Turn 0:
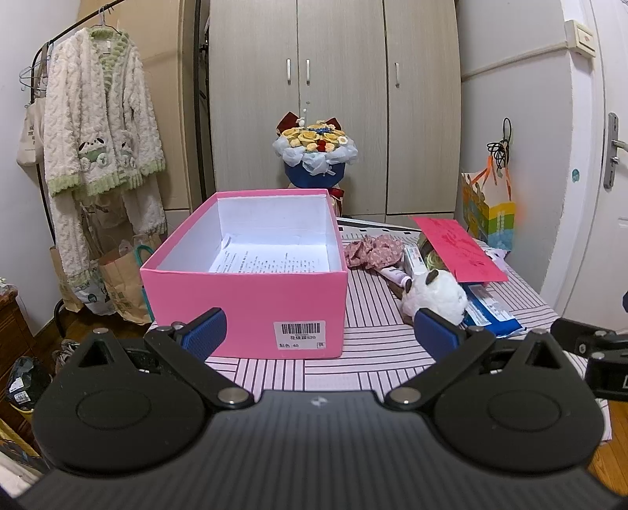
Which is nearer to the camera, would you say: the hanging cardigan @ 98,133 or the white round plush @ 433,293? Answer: white round plush
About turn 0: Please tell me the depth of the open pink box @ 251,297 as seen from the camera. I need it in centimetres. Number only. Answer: 26.4
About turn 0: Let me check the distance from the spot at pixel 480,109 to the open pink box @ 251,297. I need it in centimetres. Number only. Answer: 120.1
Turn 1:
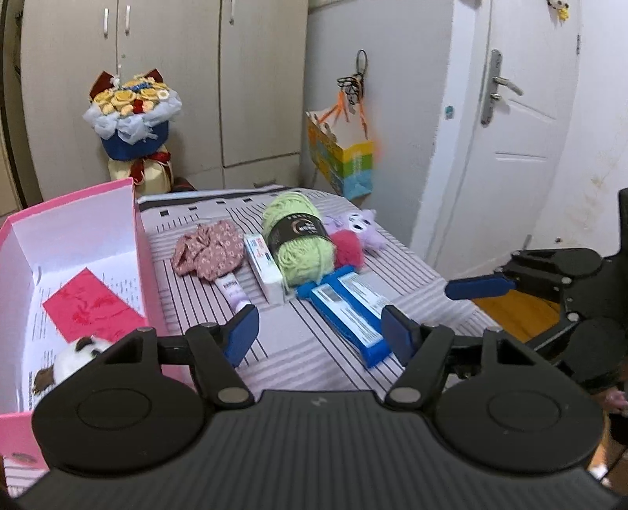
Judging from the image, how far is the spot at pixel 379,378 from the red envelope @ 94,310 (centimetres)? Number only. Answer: 32.3
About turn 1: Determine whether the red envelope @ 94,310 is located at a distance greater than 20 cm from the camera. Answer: Yes.
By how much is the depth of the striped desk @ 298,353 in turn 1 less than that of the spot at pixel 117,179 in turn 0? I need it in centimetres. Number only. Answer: 59.9
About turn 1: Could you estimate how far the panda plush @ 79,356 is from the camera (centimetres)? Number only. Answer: 15.1
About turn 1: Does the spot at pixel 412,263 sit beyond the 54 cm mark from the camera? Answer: No.
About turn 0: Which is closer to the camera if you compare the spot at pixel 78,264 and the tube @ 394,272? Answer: tube @ 394,272
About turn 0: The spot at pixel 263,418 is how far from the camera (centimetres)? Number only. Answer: 5.2
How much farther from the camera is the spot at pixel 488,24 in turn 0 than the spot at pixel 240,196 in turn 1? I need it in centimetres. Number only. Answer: 18.1
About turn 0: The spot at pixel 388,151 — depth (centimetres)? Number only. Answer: 114.5
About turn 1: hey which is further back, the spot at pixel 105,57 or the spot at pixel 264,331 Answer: spot at pixel 105,57
